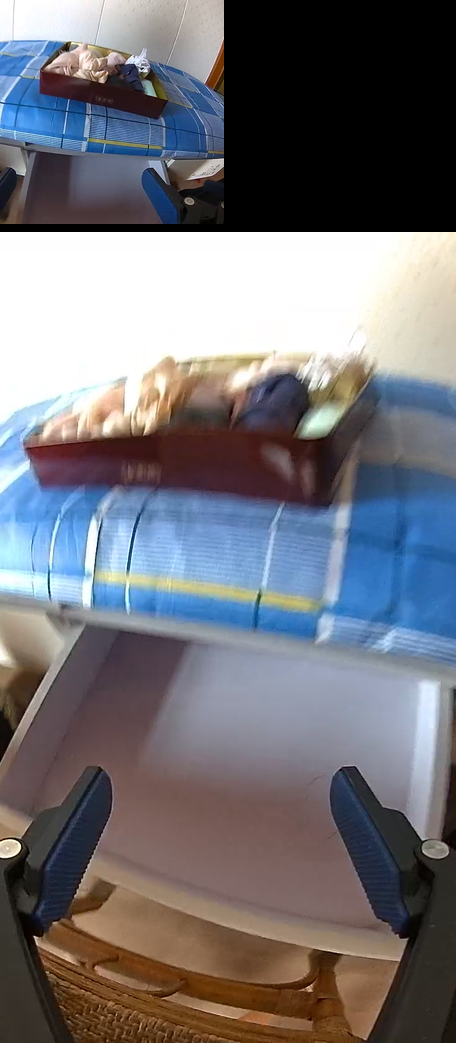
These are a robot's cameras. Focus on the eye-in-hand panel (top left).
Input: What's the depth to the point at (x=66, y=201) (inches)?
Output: 14.2 inches
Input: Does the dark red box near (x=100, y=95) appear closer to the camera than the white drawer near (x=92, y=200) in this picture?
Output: Yep
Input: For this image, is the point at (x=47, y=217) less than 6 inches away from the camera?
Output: Nope
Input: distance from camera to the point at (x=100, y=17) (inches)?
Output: 22.8 inches
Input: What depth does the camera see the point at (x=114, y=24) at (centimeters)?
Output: 60.8 centimeters
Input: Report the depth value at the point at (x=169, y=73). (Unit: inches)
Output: 25.9 inches
